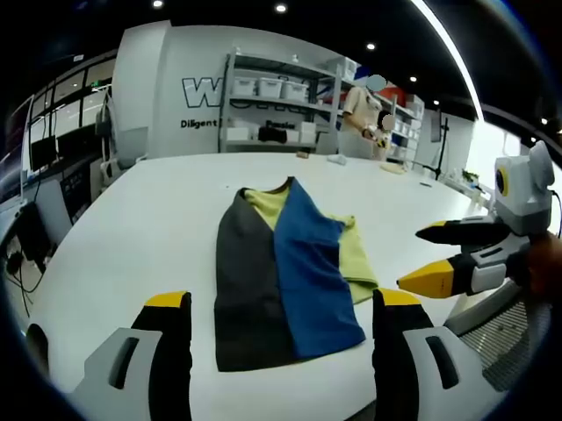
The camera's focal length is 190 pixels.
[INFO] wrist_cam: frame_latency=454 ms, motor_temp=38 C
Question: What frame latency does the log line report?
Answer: The log line reports a frame latency of 454 ms.

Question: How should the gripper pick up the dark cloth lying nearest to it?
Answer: Pinch an edge and lift gently.

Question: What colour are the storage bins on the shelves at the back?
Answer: The storage bins on the shelves are white.

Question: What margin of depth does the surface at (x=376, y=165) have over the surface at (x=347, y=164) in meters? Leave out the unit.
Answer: 0.21

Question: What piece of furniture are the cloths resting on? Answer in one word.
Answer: Table

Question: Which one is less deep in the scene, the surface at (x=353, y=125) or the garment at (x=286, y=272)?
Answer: garment at (x=286, y=272)

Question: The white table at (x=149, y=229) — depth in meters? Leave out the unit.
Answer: 0.31

